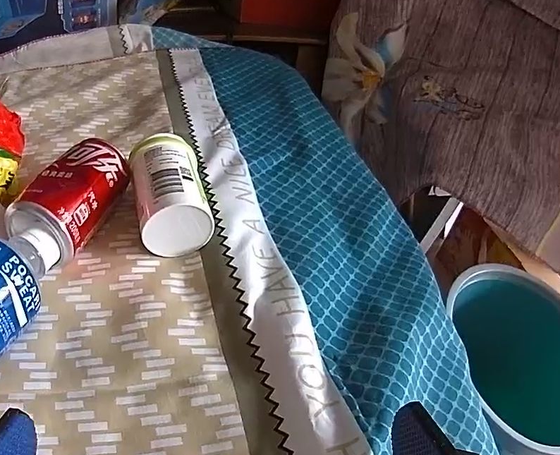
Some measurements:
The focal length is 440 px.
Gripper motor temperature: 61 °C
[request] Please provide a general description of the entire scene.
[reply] A surface covered with a beige, white and teal patterned cloth holds a red can, a white cylindrical container, part of a blue-labelled bottle and a partly visible red and yellow item. To the right are a teal round container with a pale rim and a greyish-brown fabric with a floral design. Dark gripper tips appear along the lower edge of the view.
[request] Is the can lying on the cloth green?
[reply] No, the can is red.
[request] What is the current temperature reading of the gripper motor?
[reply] 61 °C
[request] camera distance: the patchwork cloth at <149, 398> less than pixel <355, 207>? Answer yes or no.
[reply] Yes
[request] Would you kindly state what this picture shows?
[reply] The picture shows several drink and food containers lying on a patterned cloth, with a round teal container beside it.
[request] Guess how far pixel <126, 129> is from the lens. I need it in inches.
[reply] Around 16.0 inches
